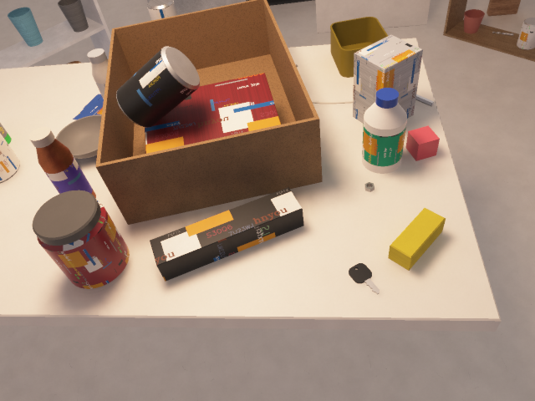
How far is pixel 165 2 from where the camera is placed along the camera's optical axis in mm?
871

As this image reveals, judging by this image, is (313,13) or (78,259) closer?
(78,259)

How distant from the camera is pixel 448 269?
553 mm

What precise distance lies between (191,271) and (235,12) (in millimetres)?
536

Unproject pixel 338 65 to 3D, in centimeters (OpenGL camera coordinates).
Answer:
(13.8, 26.3, -87.1)

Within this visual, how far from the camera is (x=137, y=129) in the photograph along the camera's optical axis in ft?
2.697

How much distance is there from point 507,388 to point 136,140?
973mm

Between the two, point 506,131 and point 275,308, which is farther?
point 506,131

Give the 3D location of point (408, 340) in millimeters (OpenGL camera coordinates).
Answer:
(354, -351, -1121)

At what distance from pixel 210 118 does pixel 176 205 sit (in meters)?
0.153

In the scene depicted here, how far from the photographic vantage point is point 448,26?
203.4 cm

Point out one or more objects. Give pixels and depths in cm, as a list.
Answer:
- bottle (384, 133): 61.9 cm

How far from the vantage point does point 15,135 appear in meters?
0.862

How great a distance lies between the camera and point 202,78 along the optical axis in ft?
2.993

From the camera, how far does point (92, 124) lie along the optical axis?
82.7 centimetres

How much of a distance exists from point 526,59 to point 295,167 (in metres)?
1.677

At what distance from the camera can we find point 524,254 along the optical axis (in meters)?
1.244
